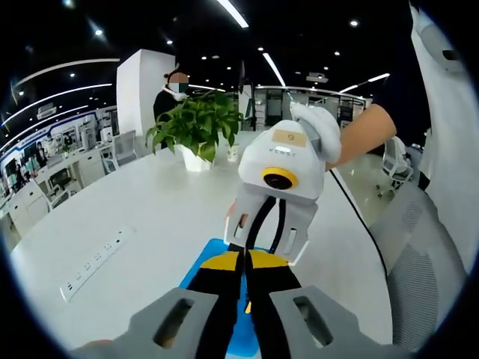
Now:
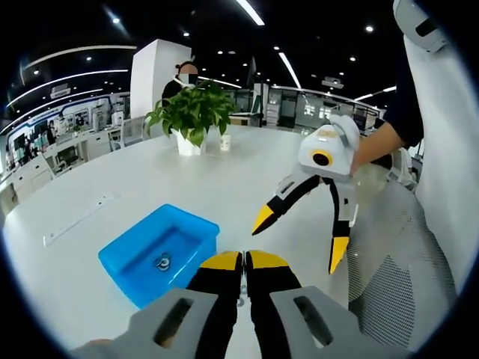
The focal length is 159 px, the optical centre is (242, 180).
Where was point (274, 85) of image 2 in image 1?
[258, 86]
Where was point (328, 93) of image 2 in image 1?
[313, 88]
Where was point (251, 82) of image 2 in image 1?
[241, 86]
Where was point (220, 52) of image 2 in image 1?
[204, 58]
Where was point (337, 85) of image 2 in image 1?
[321, 80]
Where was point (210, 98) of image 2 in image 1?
[215, 109]
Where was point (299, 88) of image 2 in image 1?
[283, 86]
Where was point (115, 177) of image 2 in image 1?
[124, 205]
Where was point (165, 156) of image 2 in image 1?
[172, 174]
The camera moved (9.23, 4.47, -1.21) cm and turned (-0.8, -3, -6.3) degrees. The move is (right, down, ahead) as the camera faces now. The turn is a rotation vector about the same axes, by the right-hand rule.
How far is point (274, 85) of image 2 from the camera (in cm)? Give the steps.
In image 1: (258, 86)
Lens distortion: too large to triangulate
Depth ≈ 496.0 cm
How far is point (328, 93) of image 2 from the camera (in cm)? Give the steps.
In image 1: (313, 88)
Lens distortion: too large to triangulate
Depth ≈ 445.1 cm
